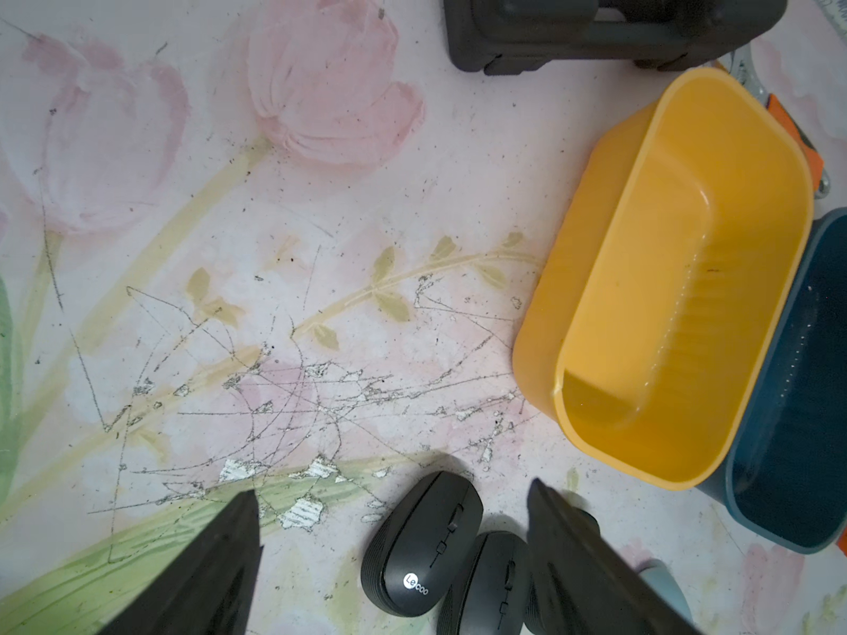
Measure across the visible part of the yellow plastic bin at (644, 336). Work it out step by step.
Physical size: about 16.5 cm
Edge pixels: (561, 227), (779, 314)
Apparent size = sqrt((779 - 561)^2 + (314 - 227)^2) = 235 px
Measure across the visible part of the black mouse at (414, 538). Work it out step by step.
Physical size: about 5.9 cm
Edge pixels: (383, 520), (461, 566)
Apparent size = sqrt((461 - 383)^2 + (566 - 520)^2) = 91 px
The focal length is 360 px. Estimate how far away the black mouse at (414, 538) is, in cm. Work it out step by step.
Depth = focal length * physical size / apparent size = 360 * 5.9 / 91 = 23.3 cm
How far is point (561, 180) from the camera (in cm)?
27.5
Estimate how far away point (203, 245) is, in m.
0.212
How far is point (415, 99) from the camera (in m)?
0.242
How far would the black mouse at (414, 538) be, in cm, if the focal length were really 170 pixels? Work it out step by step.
Depth = focal length * physical size / apparent size = 170 * 5.9 / 91 = 11.0 cm
